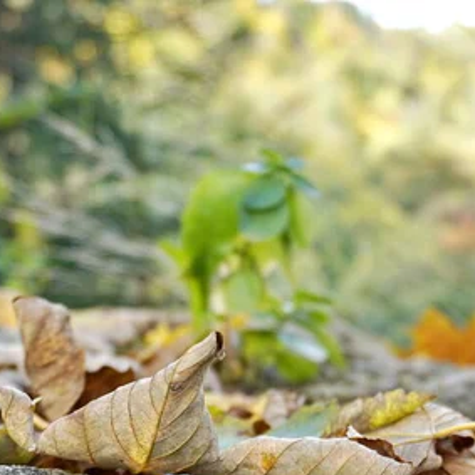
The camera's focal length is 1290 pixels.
camera range to the small green plant: 0.585 m.
